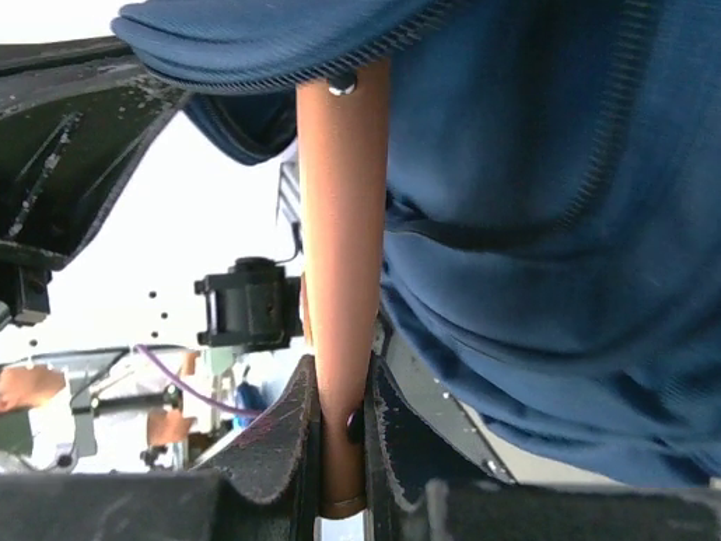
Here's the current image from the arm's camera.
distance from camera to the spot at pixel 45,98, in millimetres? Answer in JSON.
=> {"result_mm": 158}
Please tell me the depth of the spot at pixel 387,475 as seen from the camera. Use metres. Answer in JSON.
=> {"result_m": 0.071}
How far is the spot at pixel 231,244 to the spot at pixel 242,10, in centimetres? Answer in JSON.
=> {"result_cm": 75.9}
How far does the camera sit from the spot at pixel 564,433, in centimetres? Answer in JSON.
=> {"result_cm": 19.6}
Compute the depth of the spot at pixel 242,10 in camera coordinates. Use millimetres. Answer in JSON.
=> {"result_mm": 103}
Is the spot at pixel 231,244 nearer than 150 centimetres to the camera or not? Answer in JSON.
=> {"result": true}
